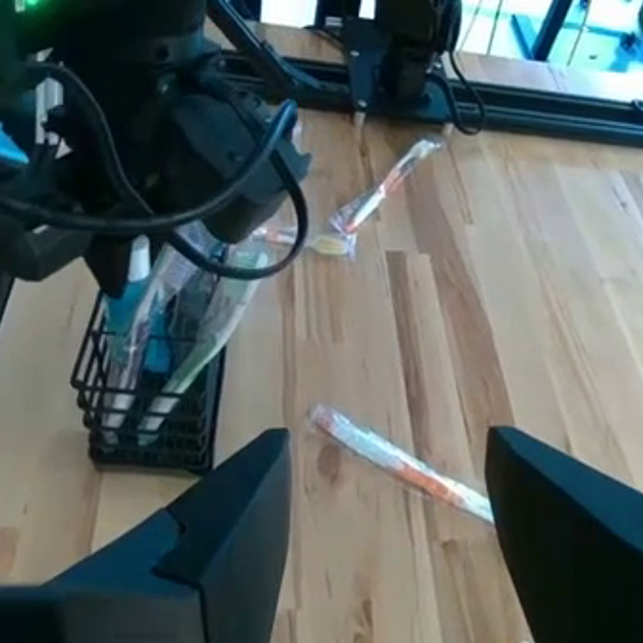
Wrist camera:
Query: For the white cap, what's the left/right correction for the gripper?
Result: left: 120 mm
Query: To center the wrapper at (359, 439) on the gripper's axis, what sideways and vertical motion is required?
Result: right: 2 mm and down: 172 mm
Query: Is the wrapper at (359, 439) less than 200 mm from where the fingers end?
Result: no
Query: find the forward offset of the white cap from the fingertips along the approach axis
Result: 231 mm
